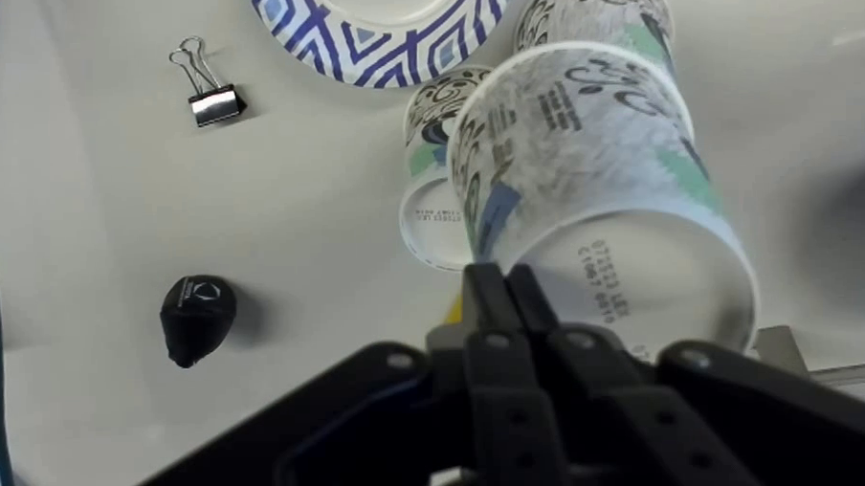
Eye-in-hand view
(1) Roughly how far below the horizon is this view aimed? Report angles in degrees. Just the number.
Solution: 55
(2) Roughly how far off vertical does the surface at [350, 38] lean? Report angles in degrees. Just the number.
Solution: 27
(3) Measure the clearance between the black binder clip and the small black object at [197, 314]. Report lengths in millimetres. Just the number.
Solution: 136
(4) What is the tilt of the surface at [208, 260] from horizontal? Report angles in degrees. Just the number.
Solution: 0
